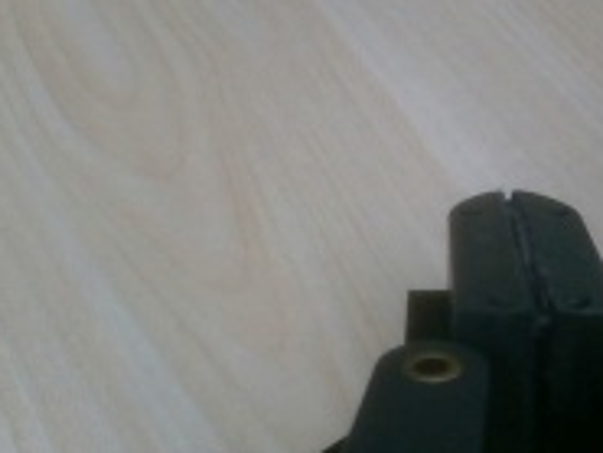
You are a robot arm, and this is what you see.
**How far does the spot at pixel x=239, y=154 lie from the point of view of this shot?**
Approximately 15.6 cm

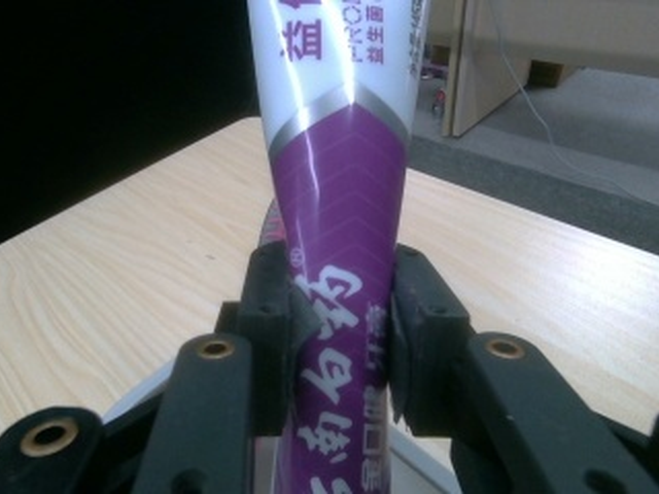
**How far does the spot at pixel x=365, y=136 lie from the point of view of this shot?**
Approximately 8.0 cm

